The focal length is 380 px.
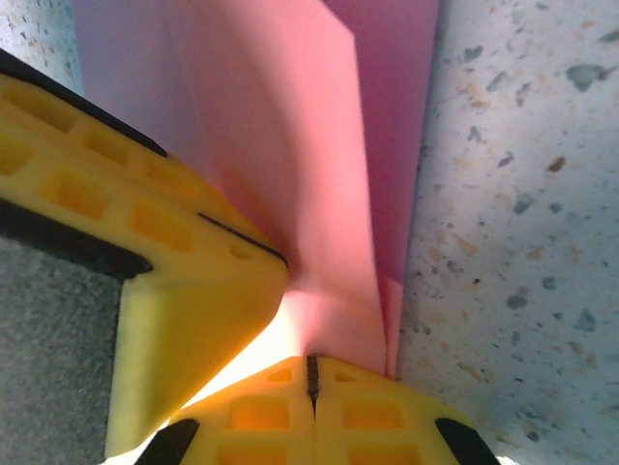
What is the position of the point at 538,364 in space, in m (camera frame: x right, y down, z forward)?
(0.039, 0.022, 0.064)

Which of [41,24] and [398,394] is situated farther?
[41,24]

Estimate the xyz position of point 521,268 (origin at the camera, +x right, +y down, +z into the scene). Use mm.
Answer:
(34, 5, 61)

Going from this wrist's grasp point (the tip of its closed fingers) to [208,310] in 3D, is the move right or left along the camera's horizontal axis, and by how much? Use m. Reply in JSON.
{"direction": "left", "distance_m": 0.017}

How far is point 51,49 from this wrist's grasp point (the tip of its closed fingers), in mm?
119

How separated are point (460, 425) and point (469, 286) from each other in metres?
0.02

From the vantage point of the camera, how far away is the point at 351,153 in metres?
0.07

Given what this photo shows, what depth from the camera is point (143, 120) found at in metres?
0.10

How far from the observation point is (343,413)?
67 millimetres

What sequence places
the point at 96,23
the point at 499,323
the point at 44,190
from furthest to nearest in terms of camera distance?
the point at 96,23, the point at 499,323, the point at 44,190

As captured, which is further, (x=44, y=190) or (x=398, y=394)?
(x=398, y=394)

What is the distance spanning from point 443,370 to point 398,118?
0.05m

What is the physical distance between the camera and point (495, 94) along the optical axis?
0.06 m

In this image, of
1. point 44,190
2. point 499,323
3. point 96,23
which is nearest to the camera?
point 44,190

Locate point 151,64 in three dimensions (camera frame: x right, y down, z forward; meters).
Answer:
(-0.038, -0.041, 0.090)

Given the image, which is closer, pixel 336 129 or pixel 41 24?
pixel 336 129

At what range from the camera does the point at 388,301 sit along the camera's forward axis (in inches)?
2.94

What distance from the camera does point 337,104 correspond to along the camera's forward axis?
66 mm

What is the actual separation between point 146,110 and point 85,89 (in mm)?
27

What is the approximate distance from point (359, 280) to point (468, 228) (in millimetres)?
23

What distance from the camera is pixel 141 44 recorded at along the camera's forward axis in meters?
0.09

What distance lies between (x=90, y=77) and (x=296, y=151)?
0.07m

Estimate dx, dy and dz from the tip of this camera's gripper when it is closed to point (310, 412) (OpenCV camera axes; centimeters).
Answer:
(-0.1, -0.4, -2.8)

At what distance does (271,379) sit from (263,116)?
0.175 ft

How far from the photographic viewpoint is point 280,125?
2.89 inches

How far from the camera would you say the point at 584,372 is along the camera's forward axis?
0.200 ft
